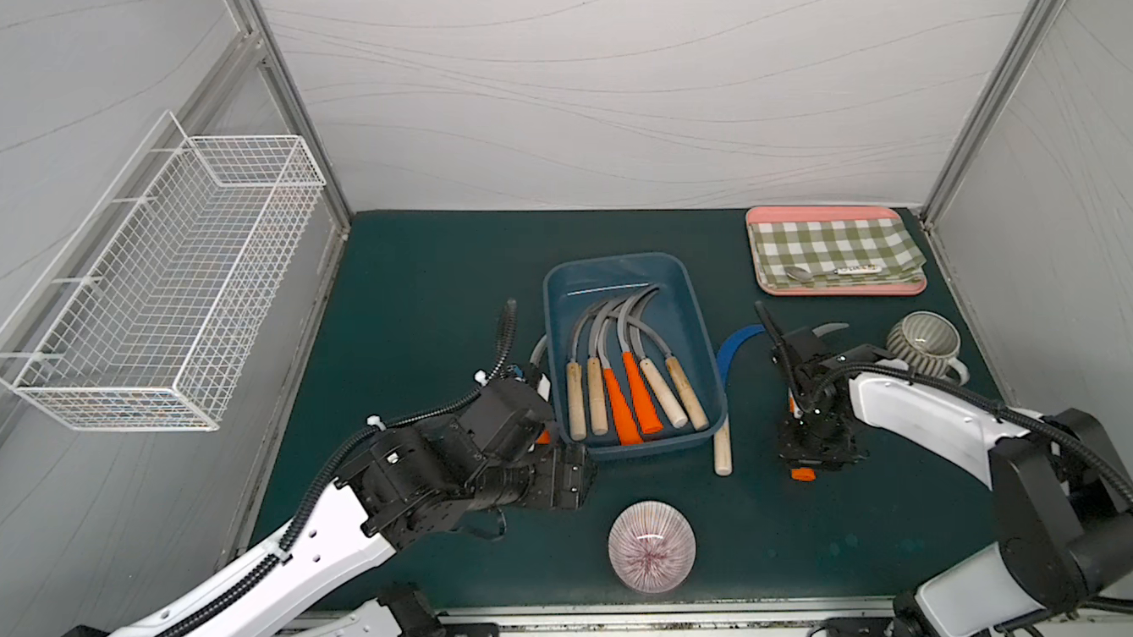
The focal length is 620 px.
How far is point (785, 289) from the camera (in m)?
1.116
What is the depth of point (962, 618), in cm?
60.8
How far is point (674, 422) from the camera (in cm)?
91.6
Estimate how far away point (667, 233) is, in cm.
118.9
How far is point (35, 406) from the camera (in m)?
0.566
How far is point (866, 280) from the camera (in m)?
1.135
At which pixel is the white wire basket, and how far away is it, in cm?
(149, 315), 69.2 cm
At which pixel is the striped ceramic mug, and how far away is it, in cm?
(934, 337), 102.5 cm
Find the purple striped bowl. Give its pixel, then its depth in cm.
(651, 546), 82.5 cm
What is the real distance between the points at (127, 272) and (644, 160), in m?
0.796
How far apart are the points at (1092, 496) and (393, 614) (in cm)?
65.3
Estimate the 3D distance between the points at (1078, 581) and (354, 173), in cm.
117.9
